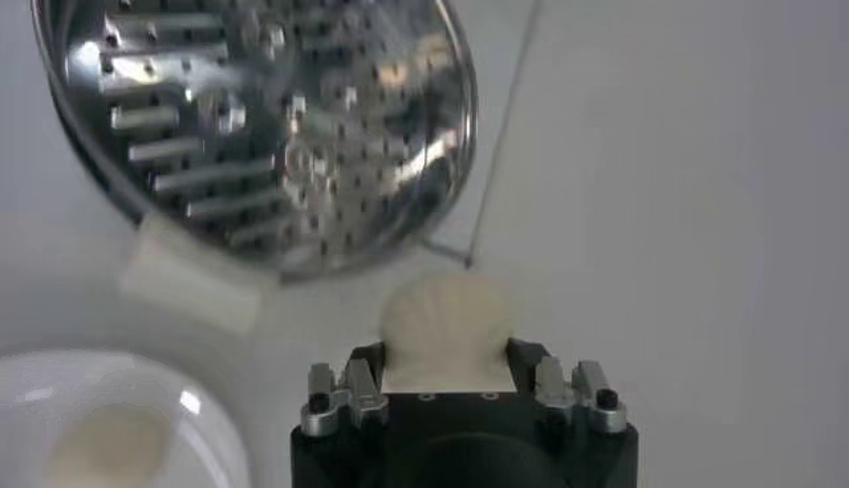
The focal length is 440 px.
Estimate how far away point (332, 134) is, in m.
0.376
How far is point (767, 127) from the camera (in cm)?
38.9
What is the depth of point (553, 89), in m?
0.659
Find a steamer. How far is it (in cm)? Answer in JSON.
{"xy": [267, 114], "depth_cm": 34.9}
